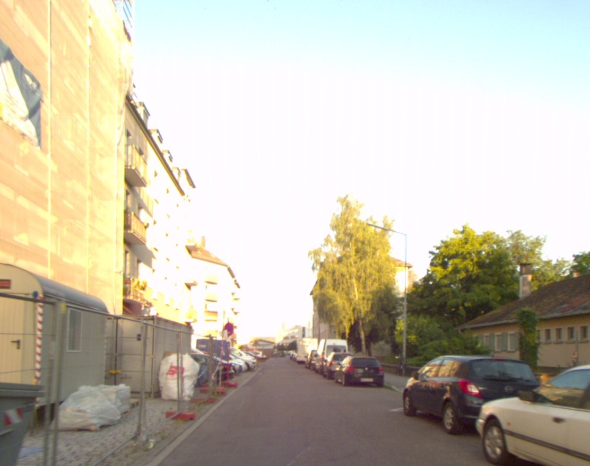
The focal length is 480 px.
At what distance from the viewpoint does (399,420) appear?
10.7 m

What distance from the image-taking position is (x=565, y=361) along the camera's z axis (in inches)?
991

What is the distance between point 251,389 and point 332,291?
27.4 metres

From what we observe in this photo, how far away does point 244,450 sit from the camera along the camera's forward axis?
7.40 m

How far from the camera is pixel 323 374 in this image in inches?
1239

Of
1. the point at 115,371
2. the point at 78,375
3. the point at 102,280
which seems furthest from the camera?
the point at 102,280

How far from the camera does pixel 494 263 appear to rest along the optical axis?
146ft

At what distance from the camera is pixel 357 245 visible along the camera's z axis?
173 ft

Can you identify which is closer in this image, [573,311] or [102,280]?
[102,280]

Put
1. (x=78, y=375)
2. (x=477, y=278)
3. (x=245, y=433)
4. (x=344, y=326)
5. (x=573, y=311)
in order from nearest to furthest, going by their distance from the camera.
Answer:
(x=245, y=433) < (x=78, y=375) < (x=573, y=311) < (x=477, y=278) < (x=344, y=326)

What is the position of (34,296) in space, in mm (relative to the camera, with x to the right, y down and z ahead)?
(-4474, 1073, 8130)

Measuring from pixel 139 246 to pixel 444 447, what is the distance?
25697 millimetres

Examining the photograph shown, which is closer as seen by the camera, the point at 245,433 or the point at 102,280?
the point at 245,433

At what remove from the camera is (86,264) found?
850 inches

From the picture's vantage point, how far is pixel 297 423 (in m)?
10.1

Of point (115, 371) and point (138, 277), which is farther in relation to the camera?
point (138, 277)

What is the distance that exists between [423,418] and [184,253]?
114ft

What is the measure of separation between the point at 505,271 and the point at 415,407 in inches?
1506

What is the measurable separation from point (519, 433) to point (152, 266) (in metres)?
30.3

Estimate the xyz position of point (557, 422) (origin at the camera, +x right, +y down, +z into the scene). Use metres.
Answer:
(2.73, 1.94, 4.80)

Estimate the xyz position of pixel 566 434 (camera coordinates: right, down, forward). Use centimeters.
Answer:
(269, 196, 453)

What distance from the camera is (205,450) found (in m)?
7.46

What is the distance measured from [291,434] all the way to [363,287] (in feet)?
129
